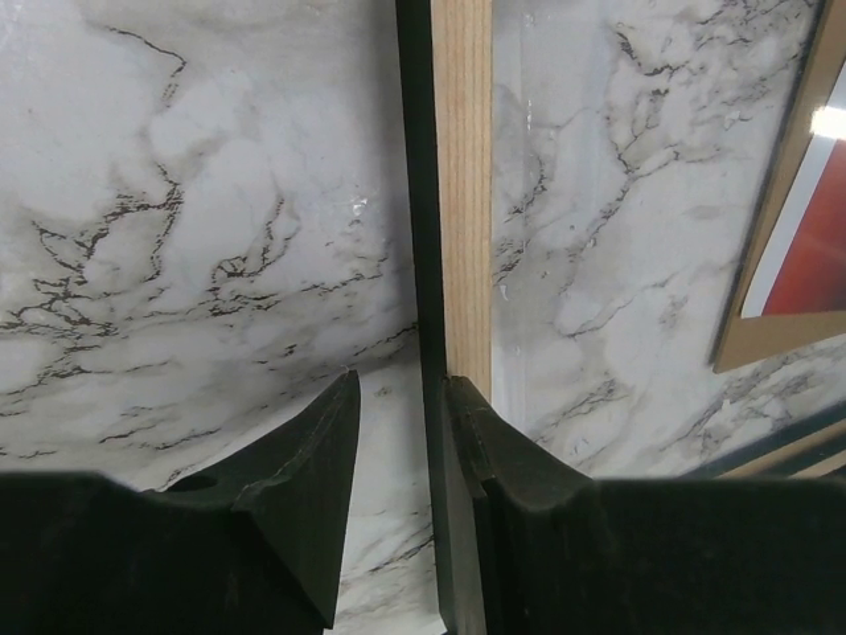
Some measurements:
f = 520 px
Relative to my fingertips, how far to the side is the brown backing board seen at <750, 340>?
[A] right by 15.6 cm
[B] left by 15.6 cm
A

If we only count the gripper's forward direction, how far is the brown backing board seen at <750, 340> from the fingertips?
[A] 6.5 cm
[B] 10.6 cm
A

